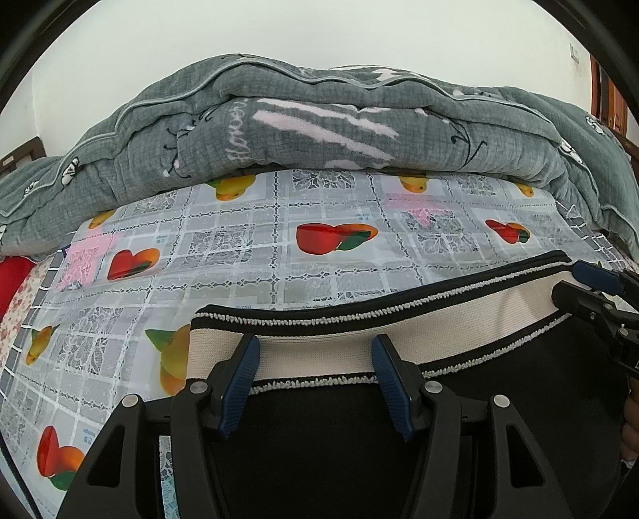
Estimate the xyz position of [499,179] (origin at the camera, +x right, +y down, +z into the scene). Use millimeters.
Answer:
(317, -168, 312)

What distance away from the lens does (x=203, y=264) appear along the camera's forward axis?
0.220 meters

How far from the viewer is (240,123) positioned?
0.814ft

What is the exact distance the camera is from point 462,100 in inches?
9.47

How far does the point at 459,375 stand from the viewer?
101 mm

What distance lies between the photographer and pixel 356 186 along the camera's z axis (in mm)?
292

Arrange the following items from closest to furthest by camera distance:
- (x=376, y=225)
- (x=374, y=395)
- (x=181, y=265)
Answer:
(x=374, y=395) < (x=181, y=265) < (x=376, y=225)

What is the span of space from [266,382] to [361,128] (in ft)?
0.908

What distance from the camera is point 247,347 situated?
0.100 meters

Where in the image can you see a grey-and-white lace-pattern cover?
(319,275)

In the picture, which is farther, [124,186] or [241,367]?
[124,186]

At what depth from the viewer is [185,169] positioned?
0.290 m

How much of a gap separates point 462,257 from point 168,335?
270mm

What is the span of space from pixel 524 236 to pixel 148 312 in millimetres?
439

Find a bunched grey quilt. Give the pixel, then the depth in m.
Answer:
(319, 119), 0.247 m

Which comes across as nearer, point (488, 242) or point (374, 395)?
point (374, 395)

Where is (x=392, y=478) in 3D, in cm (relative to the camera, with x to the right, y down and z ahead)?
(3.3, 8.7, 7.5)

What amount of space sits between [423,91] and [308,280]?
0.997 feet

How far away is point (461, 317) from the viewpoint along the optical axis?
0.114 meters
